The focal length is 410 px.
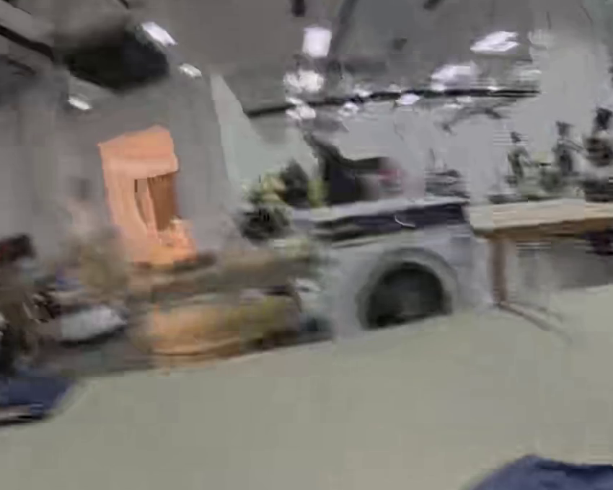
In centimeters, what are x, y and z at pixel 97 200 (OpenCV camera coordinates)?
(-329.9, -82.2, 607.4)

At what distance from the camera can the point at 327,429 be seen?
62.0cm

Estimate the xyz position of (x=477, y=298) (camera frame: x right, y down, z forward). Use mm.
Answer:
(658, 191, 1488)

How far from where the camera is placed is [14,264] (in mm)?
4449

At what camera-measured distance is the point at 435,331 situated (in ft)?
3.216

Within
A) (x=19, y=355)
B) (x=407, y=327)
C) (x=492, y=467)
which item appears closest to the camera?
(x=492, y=467)

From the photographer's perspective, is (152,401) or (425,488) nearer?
(425,488)

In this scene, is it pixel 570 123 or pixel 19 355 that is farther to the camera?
pixel 570 123

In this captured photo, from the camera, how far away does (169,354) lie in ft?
5.225

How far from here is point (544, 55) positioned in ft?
18.349

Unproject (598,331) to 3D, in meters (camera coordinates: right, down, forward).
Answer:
(0.672, 0.170, 0.774)

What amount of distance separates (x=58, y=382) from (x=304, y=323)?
1.069 meters

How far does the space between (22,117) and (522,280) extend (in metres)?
6.810

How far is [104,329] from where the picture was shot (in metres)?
3.512

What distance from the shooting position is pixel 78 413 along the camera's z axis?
2.654 ft

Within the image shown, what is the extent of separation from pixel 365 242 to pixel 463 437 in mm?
948

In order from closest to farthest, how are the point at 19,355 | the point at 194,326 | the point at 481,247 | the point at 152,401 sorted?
the point at 152,401, the point at 481,247, the point at 194,326, the point at 19,355

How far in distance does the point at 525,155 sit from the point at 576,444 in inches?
262.04

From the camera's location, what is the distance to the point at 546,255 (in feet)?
13.510

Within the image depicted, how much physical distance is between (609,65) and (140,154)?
760.5 centimetres

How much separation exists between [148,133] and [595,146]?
19.701 ft

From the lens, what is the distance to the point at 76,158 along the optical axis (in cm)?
577.8

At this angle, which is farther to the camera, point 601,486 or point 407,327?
point 407,327
